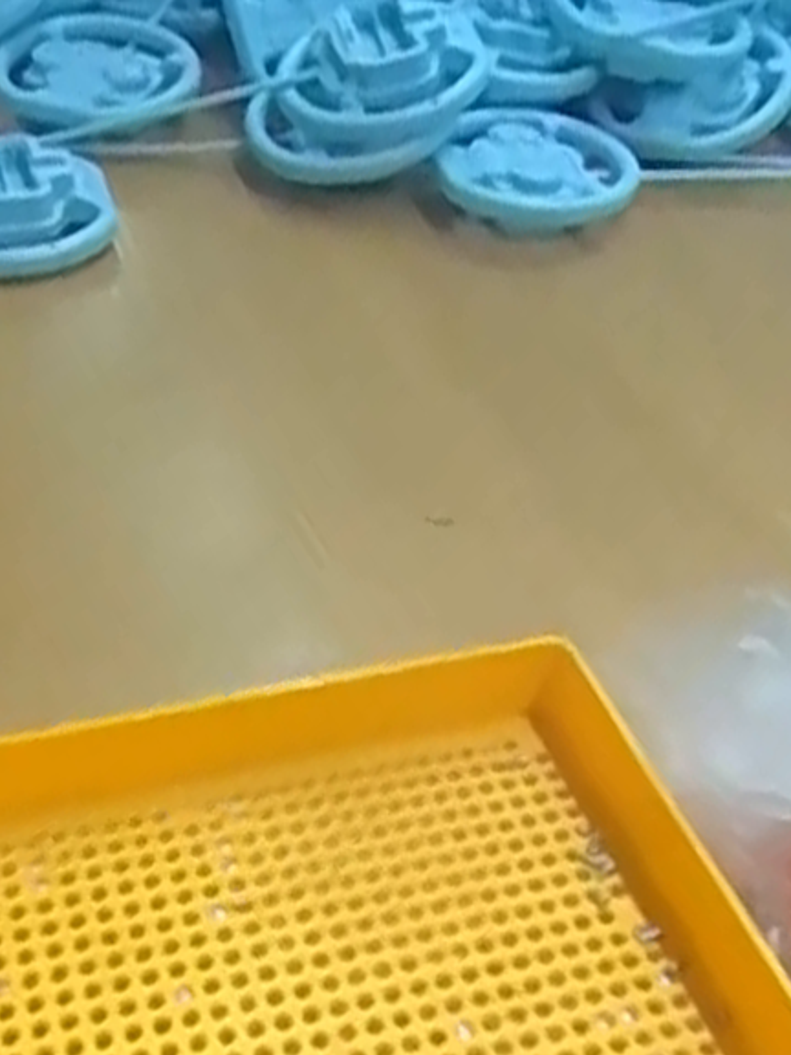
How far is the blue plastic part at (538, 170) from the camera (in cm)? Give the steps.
Endpoints: (435, 167), (640, 168)
Real span ~ 10.2 cm
Span in pixels = sqrt((640 - 435)**2 + (168 - 167)**2) = 205 px
Focal length ~ 1460 px
Distance from the camera = focal length * real span / span in pixels = 1460 * 10.2 / 205 = 72.6 cm
